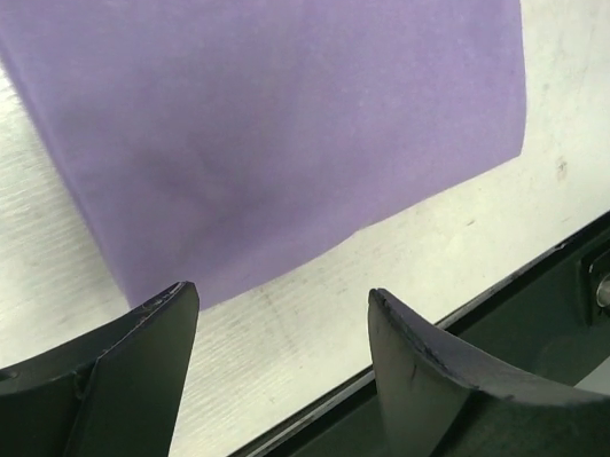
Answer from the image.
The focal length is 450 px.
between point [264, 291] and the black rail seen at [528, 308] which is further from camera the black rail seen at [528, 308]
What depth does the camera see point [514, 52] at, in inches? 11 inches
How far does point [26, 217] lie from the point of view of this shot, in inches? 7 inches
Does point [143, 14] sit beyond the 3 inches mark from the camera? yes
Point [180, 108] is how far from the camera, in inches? 8 inches
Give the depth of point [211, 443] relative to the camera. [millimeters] 248 millimeters
